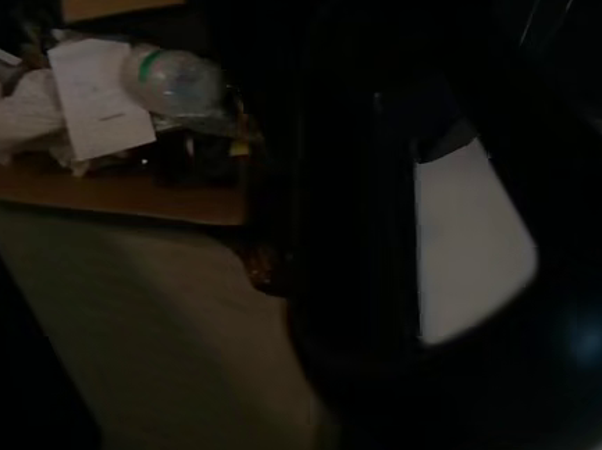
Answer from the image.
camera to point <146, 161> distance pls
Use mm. Approximately 671mm
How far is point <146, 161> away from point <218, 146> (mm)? Approximately 107mm
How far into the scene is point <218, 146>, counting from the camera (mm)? Approximately 621mm
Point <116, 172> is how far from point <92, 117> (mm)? Approximately 119mm
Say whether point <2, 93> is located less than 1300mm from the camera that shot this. Yes
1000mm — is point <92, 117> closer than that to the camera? Yes
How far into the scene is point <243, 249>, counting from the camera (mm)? Approximately 763mm
